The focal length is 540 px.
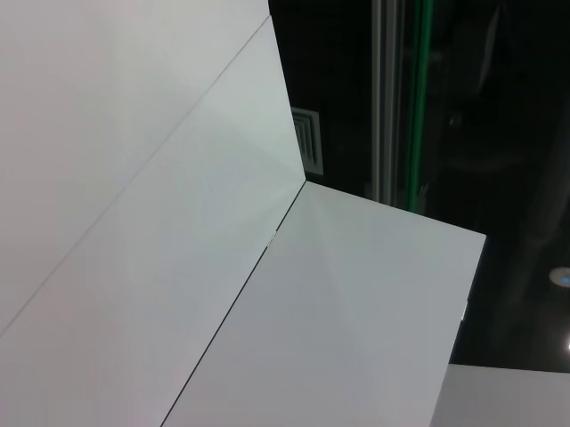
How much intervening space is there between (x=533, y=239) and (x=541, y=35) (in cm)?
142.2

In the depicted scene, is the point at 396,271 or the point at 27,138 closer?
the point at 27,138

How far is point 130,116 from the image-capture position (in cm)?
66.3

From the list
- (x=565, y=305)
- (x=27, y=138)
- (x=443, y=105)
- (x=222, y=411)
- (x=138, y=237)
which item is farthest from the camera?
(x=565, y=305)

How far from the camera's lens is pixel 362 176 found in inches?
127.91

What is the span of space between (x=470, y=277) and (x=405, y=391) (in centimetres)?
26.5

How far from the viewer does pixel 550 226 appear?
3194 millimetres

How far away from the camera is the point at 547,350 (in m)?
4.326

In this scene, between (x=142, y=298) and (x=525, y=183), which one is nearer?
(x=142, y=298)

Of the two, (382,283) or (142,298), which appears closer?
(142,298)

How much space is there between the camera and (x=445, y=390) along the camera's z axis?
5.064ft

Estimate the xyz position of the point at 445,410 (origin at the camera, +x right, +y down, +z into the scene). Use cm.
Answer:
(45.7, 53.5, 150.4)

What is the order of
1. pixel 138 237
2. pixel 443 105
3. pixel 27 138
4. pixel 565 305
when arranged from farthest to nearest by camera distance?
pixel 565 305 → pixel 443 105 → pixel 138 237 → pixel 27 138

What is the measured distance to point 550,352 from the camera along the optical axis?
433.8 cm

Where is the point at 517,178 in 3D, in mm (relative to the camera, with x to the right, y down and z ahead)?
(1301, -209, 2996)

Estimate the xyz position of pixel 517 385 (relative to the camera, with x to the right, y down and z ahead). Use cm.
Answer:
(64.4, 46.0, 148.5)

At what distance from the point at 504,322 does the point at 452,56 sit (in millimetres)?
2451

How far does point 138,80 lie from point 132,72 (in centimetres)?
1.4

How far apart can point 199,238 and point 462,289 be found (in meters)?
0.501

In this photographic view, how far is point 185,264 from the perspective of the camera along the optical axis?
2.756ft

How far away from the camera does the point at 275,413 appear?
0.878m

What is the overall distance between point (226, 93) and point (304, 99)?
222.9 centimetres

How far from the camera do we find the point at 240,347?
0.950 m
